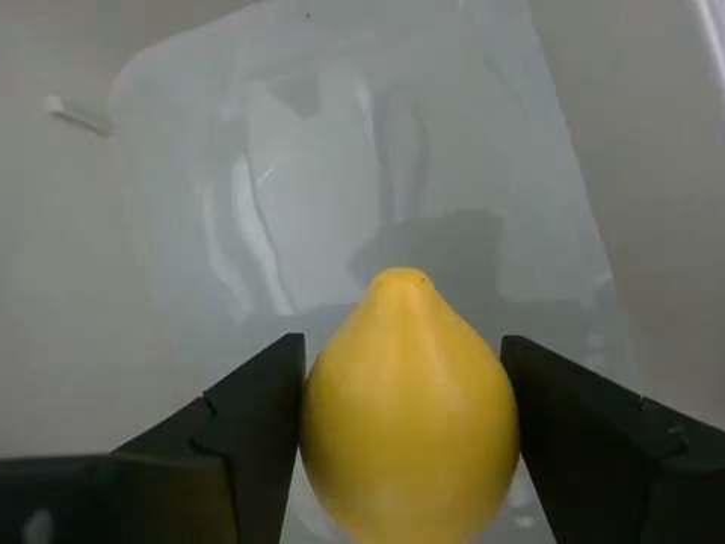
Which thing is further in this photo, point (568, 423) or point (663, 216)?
point (663, 216)

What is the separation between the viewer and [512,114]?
113 millimetres

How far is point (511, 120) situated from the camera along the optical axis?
11.3 cm

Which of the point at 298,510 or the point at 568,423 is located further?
the point at 298,510

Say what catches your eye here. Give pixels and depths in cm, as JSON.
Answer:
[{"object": "lemon", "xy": [408, 407], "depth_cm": 8.1}]

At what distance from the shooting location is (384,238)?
0.118 m

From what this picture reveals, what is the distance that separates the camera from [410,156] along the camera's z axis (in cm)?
11.7

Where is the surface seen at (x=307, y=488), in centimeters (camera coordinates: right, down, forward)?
(-1.4, 5.5, 12.3)

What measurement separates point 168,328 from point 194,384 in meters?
0.016

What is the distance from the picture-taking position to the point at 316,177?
0.119 meters

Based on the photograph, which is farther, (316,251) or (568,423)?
(316,251)

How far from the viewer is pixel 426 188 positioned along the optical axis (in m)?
0.117

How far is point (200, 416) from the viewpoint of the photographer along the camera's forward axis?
0.224 feet

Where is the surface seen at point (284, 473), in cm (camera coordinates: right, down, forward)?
(-1.4, 3.6, 8.6)

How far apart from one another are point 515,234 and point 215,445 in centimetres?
8.3

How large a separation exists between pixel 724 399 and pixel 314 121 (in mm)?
112

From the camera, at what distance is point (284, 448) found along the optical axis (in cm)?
8.5

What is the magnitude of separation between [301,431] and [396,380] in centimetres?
2.3
